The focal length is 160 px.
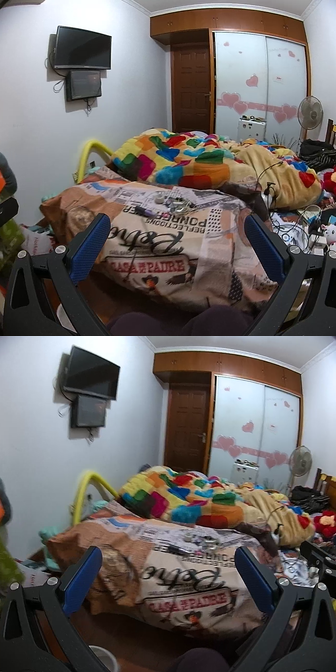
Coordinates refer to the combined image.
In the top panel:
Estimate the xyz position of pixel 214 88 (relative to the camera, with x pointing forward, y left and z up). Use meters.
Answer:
(2.047, -0.661, 1.164)

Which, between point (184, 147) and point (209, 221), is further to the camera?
point (184, 147)

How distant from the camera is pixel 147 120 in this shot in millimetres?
2483

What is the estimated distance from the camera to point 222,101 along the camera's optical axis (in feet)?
6.877

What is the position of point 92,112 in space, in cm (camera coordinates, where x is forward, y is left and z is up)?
(146.0, 78.4, 57.8)

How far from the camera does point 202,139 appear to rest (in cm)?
125.0

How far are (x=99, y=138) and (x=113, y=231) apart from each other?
1355mm

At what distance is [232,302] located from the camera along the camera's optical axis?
30.5 centimetres

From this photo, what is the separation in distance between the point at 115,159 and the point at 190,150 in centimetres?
51.0

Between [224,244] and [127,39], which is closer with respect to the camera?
[224,244]

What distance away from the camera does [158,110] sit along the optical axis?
278.7 centimetres

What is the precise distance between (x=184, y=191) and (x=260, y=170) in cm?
41.3

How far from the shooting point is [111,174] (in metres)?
0.970

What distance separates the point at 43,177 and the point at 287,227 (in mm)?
1662

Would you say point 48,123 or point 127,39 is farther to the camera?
point 127,39

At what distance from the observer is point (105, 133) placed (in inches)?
66.60

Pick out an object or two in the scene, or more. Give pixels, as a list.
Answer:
- colourful blanket (181,159)

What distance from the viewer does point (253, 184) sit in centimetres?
66.8
